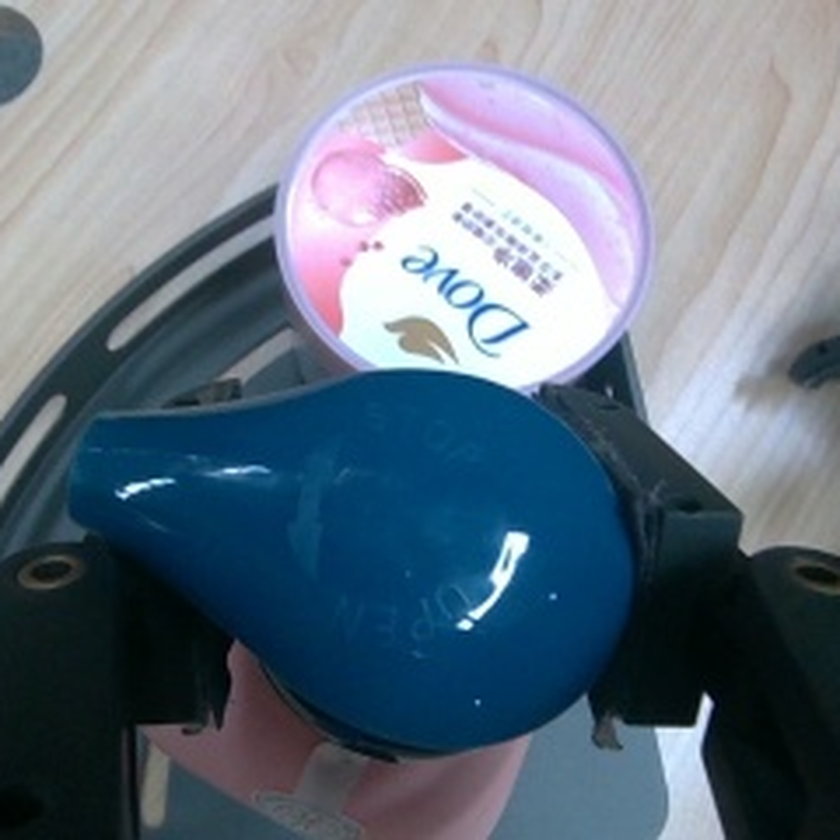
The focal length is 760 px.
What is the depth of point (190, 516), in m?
0.078
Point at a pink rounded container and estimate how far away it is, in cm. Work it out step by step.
Pixel: (463, 236)
Opposite edges: (277, 209), (647, 237)
Size in the image = √((647 - 277)² + (237 - 209)²) = 371 px
True size ≈ 9.4 cm
Depth = focal length × true size / size in the image = 760 × 9.4 / 371 = 19.3 cm
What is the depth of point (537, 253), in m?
0.191
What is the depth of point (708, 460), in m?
0.251
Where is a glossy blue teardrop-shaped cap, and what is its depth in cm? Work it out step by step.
Pixel: (376, 516)
Opposite edges: (256, 657), (483, 382)
Size in the image = √((483 - 256)² + (657 - 382)²) = 357 px
True size ≈ 3.8 cm
Depth = focal length × true size / size in the image = 760 × 3.8 / 357 = 8.1 cm
